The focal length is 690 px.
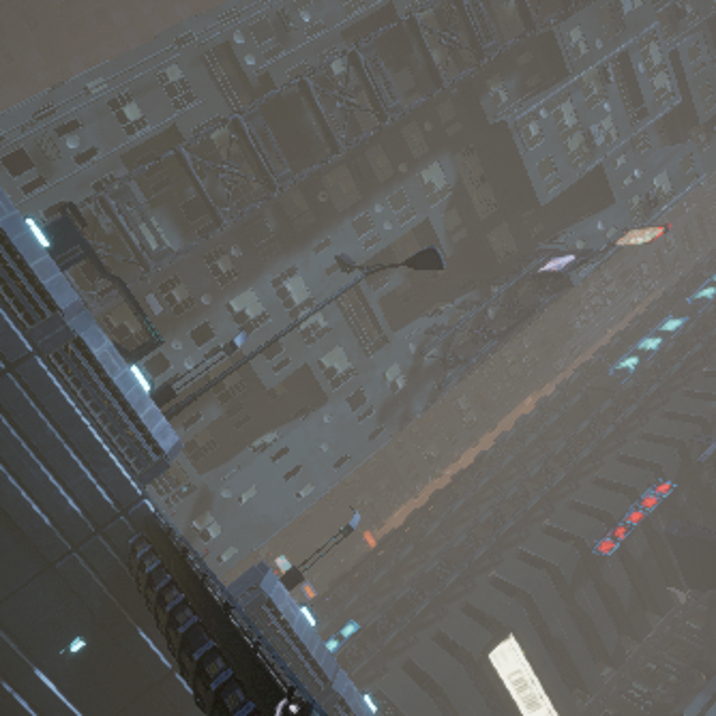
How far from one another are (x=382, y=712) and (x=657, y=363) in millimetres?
37335

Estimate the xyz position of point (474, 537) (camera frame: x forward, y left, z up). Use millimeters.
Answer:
(54326, -9157, -14283)

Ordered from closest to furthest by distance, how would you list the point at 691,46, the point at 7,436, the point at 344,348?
1. the point at 7,436
2. the point at 344,348
3. the point at 691,46

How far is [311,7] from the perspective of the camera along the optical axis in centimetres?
3950

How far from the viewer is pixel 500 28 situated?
44.3m

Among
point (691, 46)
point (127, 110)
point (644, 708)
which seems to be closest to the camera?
point (127, 110)

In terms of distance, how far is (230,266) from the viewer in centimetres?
3860

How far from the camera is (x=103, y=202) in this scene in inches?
1280

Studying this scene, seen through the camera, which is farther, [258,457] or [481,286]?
[481,286]

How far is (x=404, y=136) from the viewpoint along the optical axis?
43.3 metres

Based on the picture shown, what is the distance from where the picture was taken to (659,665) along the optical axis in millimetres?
62753

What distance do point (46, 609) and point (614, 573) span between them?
1708 inches

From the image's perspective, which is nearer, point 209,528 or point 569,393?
point 209,528

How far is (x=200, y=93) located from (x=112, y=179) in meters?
6.67

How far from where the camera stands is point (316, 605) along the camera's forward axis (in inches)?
2156

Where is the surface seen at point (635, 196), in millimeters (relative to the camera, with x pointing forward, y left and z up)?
(49225, -19230, 11188)

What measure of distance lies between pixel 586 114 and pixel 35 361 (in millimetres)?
38784

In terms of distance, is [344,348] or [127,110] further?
[344,348]

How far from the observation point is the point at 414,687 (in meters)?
45.9

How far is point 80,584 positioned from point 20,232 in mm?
11595

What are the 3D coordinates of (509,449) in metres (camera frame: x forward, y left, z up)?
(65.86, -14.28, -8.80)

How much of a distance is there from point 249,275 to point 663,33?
37.5 m

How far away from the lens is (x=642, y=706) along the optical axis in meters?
61.5
